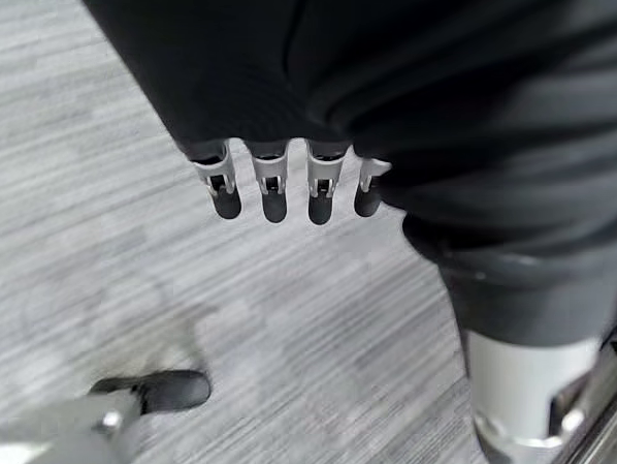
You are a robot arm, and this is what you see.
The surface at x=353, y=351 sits 63.0 centimetres from the camera.
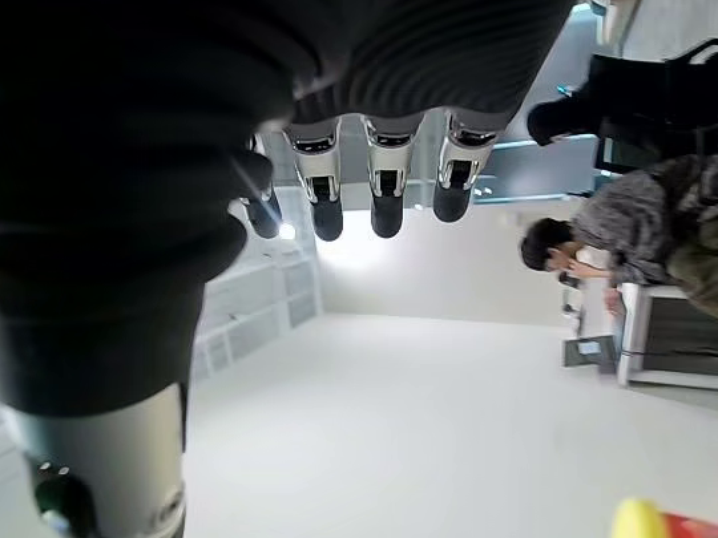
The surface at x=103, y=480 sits 6.5 centimetres from the camera.
